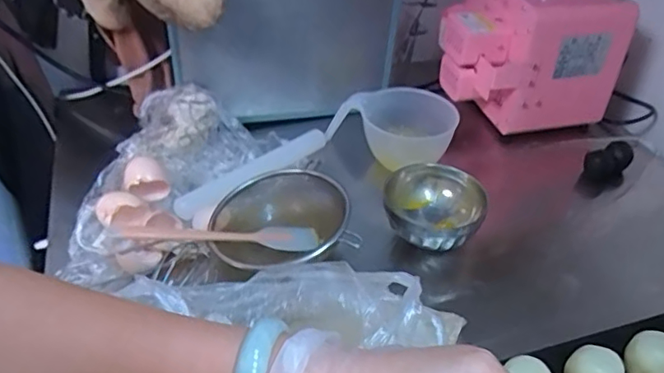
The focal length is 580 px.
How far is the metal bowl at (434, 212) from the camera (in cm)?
63.9
